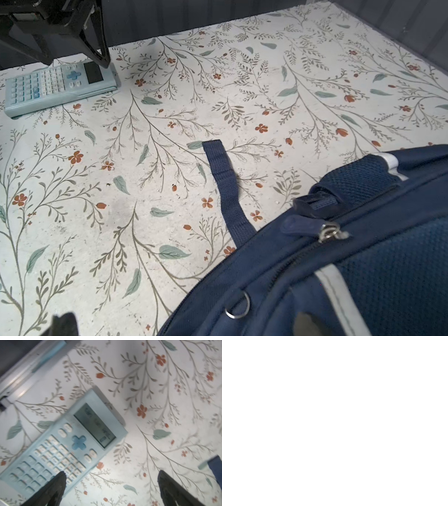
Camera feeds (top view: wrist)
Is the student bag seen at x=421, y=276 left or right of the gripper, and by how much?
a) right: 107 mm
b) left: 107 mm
a
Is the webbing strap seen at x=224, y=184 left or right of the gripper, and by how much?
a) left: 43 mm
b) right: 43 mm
b
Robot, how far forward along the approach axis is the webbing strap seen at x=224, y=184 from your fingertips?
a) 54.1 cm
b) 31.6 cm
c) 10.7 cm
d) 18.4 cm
d
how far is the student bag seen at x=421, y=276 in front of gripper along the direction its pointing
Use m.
0.020 m.
